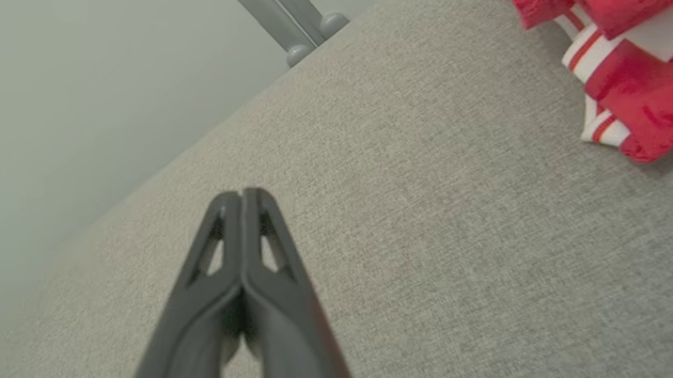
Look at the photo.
(1) Estimate the camera's range to pixel (605, 316). In centimeters, please.
Solution: Approx. 18.8 cm
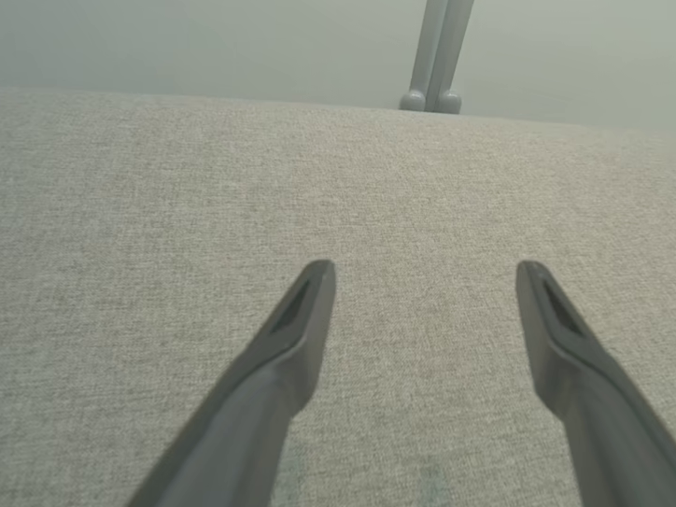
(2) Estimate the camera's range to pixel (584, 91). In centimeters, please.
Solution: Approx. 70.7 cm
